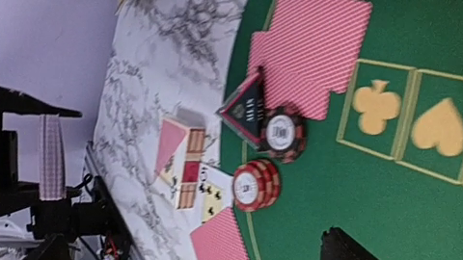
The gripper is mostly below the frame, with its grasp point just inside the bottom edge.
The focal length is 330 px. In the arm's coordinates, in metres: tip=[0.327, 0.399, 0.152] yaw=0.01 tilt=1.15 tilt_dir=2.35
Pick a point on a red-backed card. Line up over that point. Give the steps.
Red-backed card: pixel (222, 254)
Where the gripper would land: (390, 202)
Gap right in the image: about -0.170 m
Gap up in the image: about -0.056 m
Image right, in the arm's axes = (cos(yaw), sin(yaw)) = (cos(0.01), sin(0.01)) = (1.000, 0.010)
Image up, in the arm's axes = (-sin(yaw), cos(yaw)) = (-0.010, 1.000)
Move = gap right * image right + gap up * image up = -0.170 * (1.000, 0.010) + (-0.056) * (-0.010, 1.000) = (-0.169, -0.058) m
Target = tip + move = (0.327, 0.399) + (-0.169, -0.058) = (0.158, 0.341) m
Length of the move = sqrt((-0.169)^2 + (-0.058)^2) = 0.179 m
Lined up before the move (within 0.02 m)? 0.179 >= 0.02, so no
